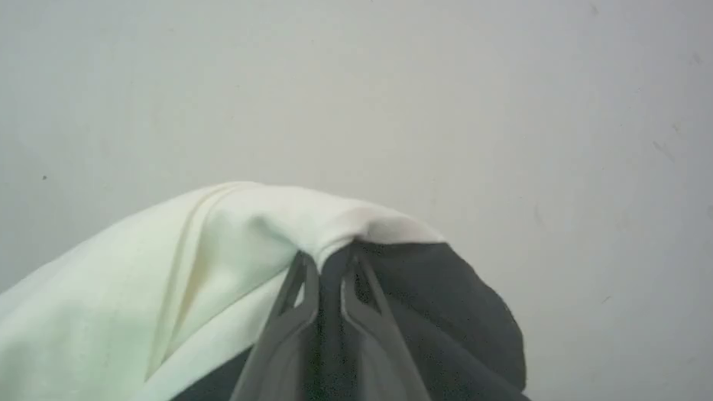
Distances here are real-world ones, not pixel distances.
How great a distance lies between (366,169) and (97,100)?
354 mm

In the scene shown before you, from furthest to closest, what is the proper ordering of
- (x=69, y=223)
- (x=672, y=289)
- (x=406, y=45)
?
1. (x=69, y=223)
2. (x=672, y=289)
3. (x=406, y=45)

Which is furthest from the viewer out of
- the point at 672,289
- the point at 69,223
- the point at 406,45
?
the point at 69,223

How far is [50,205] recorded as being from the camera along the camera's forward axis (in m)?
0.52

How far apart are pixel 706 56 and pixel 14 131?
83.6 cm

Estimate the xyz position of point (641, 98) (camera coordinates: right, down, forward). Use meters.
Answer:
(0.297, -0.107, 0.396)

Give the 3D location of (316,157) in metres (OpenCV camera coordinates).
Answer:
(-0.049, -0.051, 0.457)

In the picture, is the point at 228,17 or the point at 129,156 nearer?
the point at 228,17

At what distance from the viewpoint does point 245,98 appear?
1.455 ft

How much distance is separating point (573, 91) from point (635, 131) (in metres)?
0.08

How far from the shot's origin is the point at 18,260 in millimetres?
562

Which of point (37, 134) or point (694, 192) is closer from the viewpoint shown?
point (694, 192)

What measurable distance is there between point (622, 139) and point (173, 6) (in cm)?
52.1

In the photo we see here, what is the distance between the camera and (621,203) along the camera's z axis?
43.3 cm

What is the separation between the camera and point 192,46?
0.43 metres

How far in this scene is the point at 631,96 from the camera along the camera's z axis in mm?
397

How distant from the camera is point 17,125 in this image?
0.49 metres

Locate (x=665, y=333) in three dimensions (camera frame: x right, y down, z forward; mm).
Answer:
(394, 170, 480)

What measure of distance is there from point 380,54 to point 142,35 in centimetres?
28.3

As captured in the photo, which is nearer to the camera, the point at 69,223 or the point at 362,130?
the point at 362,130

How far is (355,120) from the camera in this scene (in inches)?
17.24

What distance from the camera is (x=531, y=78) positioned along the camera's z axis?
40.3 centimetres

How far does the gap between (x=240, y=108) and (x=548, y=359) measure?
1.699 feet
